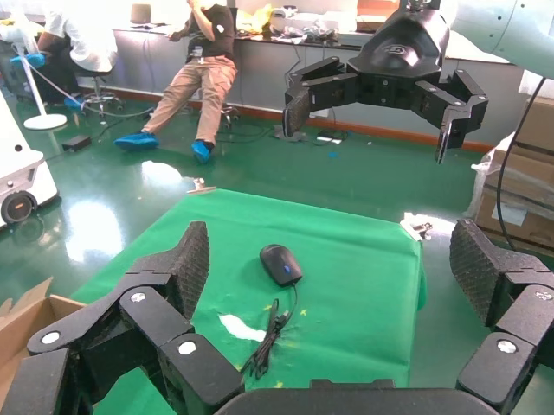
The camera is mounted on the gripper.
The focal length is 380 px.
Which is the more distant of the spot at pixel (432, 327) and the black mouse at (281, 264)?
the spot at pixel (432, 327)
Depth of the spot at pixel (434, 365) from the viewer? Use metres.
1.38 m
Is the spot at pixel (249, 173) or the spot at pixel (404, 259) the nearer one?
the spot at pixel (404, 259)
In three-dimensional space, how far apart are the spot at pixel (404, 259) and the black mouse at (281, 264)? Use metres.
0.25 m
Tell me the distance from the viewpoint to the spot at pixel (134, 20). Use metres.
3.63 m
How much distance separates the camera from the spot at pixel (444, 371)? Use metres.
1.35 m
